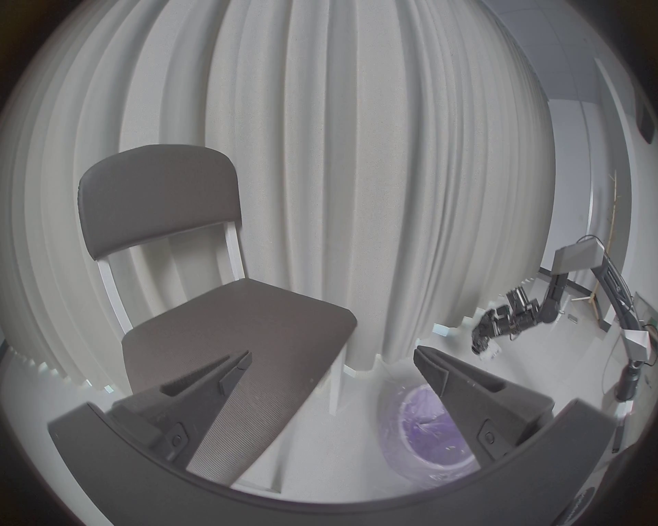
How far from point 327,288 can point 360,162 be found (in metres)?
0.351

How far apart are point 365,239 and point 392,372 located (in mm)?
586

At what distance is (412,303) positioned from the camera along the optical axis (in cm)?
57.2

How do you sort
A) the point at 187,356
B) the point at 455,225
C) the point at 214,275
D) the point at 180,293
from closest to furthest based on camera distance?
the point at 187,356, the point at 180,293, the point at 214,275, the point at 455,225

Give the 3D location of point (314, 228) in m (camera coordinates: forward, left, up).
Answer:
(0.384, 0.031, 0.076)

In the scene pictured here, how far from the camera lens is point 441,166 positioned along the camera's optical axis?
41.2 centimetres

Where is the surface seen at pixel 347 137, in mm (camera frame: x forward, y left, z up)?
(382, -47, 312)

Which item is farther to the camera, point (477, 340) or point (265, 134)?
point (477, 340)

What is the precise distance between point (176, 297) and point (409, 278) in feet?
2.322

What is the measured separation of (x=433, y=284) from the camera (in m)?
0.587

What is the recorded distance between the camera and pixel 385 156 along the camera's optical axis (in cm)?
40.4

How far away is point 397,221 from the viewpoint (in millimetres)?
448

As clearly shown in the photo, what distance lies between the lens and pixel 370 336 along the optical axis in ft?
1.938

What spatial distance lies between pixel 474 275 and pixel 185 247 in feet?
3.849

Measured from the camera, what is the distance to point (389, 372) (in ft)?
2.182

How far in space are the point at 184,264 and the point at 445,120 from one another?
33.01 inches

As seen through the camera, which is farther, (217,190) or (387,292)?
(387,292)

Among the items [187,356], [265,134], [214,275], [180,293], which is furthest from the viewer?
[214,275]

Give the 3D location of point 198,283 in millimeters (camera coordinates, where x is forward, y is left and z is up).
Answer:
(440, 377, -56)

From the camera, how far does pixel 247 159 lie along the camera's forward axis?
14.51 inches

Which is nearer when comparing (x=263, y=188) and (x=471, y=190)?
(x=263, y=188)

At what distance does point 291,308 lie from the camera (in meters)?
0.367

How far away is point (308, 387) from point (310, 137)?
461 mm
